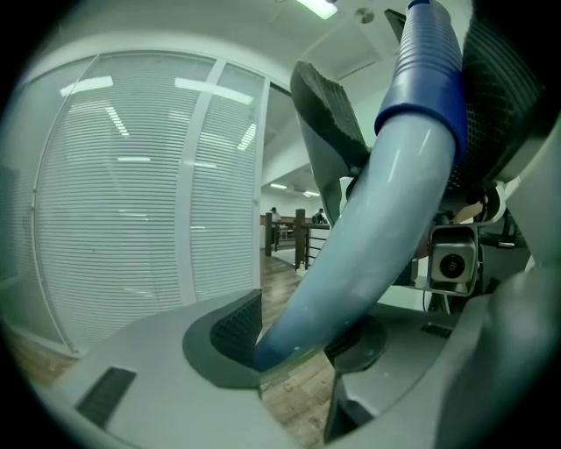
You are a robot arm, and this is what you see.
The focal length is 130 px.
Operator: Depth to the point at (272, 231), please.
Robot: The point at (272, 231) sits about 434 cm away.
Operator: Depth to the point at (168, 156), please.
Robot: The point at (168, 156) sits about 60 cm away.
Operator: Depth to the point at (276, 299), please.
Robot: The point at (276, 299) sits about 181 cm away.
Operator: Depth to the point at (261, 276), please.
Robot: The point at (261, 276) sits about 266 cm away.
Operator: Depth to the point at (236, 197), please.
Robot: The point at (236, 197) sits about 88 cm away.
Operator: Depth to the point at (270, 239), please.
Robot: The point at (270, 239) sits about 426 cm away.
Operator: How far back from the lens is the point at (284, 209)?
Robot: Close to 504 cm.
